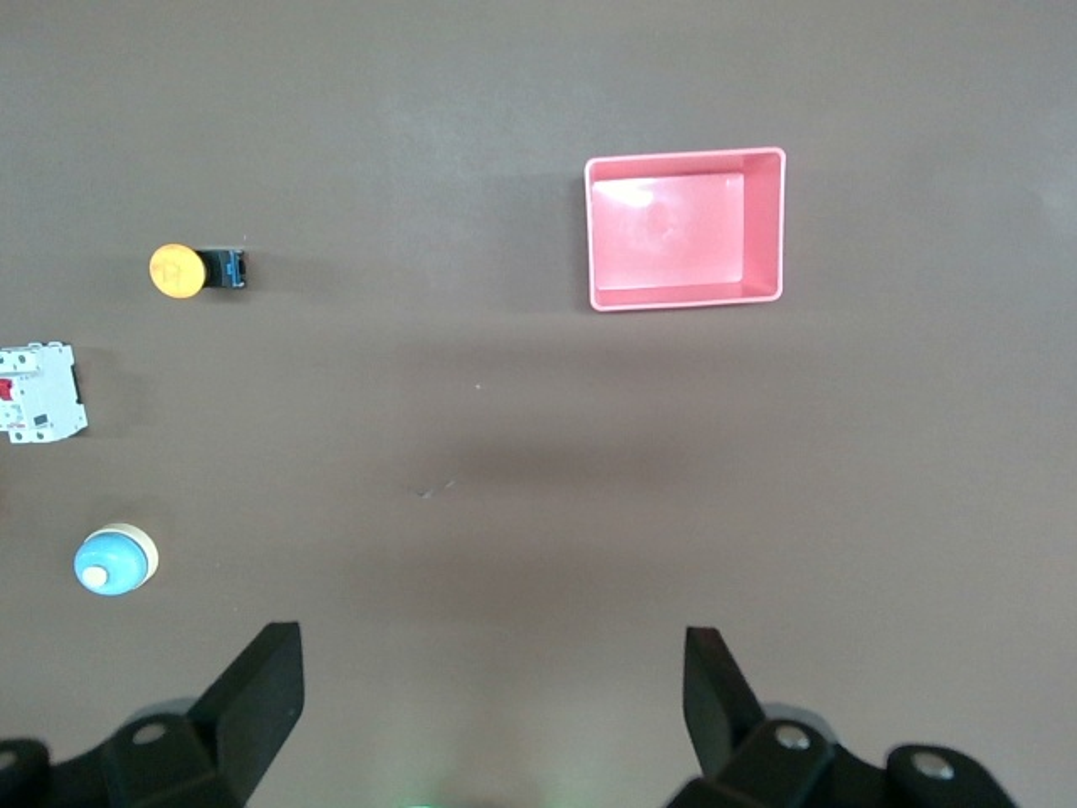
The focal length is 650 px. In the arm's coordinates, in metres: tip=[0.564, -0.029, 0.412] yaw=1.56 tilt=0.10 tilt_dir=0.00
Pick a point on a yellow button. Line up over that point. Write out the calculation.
Yellow button: at (177, 270)
Where the gripper would land: (524, 371)
Offset right in the image ≈ -0.248 m
Offset up in the image ≈ 0.091 m
Image right, in the arm's axes = (cos(yaw), sin(yaw)) = (cos(1.56), sin(1.56)) = (0.011, 1.000)
Image up, in the arm's axes = (-sin(yaw), cos(yaw)) = (-1.000, 0.011)
Move = offset right · image right + offset up · image up = -0.248 · (0.011, 1.000) + 0.091 · (-1.000, 0.011) = (-0.094, -0.247) m
Goal = tip + move = (0.564, -0.029) + (-0.094, -0.247) = (0.470, -0.276) m
Distance to move = √((-0.094)² + (-0.247)²) = 0.264 m
Lined up to begin with (within 0.02 m)? 0.264 ≥ 0.02, so no
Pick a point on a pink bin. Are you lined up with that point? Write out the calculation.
Pink bin: at (682, 226)
Where the gripper would land: (524, 371)
Offset right in the image ≈ 0.133 m
Offset up in the image ≈ 0.121 m
Image right, in the arm's axes = (cos(yaw), sin(yaw)) = (cos(1.56), sin(1.56)) = (0.011, 1.000)
Image up, in the arm's axes = (-sin(yaw), cos(yaw)) = (-1.000, 0.011)
Move = offset right · image right + offset up · image up = 0.133 · (0.011, 1.000) + 0.121 · (-1.000, 0.011) = (-0.120, 0.134) m
Goal = tip + move = (0.564, -0.029) + (-0.120, 0.134) = (0.444, 0.105) m
Distance to move = √((-0.120)² + 0.134²) = 0.180 m
Lined up (within 0.02 m)? 0.180 ≥ 0.02, so no
